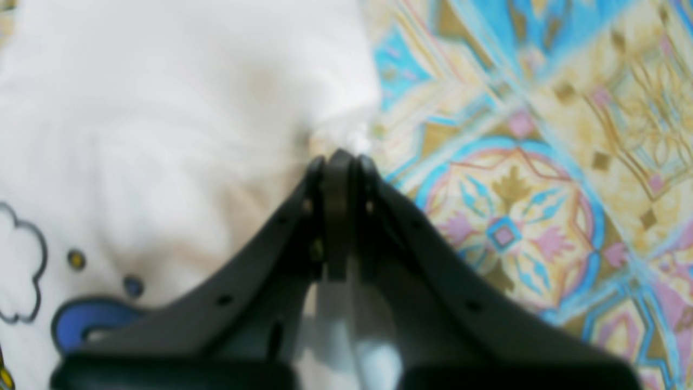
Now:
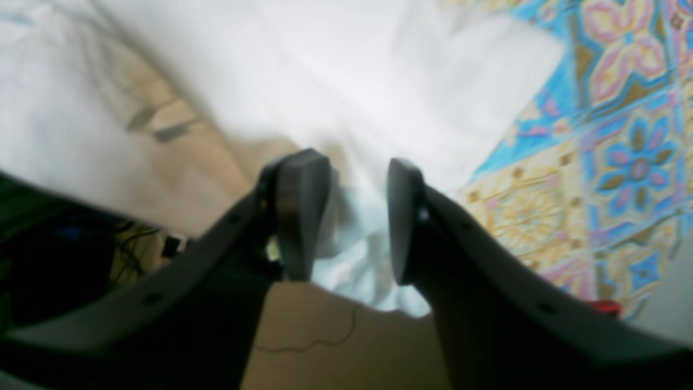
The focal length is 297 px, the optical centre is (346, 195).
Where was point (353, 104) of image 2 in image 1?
out of view
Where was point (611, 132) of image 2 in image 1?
out of view
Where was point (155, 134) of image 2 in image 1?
out of view
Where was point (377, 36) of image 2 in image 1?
out of view
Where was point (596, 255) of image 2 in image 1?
out of view
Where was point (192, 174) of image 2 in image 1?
out of view
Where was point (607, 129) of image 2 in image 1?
out of view
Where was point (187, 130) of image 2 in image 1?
out of view
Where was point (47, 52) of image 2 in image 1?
out of view
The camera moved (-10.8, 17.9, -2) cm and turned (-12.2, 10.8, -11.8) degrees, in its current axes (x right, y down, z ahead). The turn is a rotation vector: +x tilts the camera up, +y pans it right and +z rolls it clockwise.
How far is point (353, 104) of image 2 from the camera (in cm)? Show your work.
Match in image 1: out of view, so can't triangulate
Depth by eye ≈ 18.5 cm
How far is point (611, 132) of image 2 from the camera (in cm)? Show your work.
Match in image 1: out of view, so can't triangulate
Depth by eye ≈ 20.5 cm
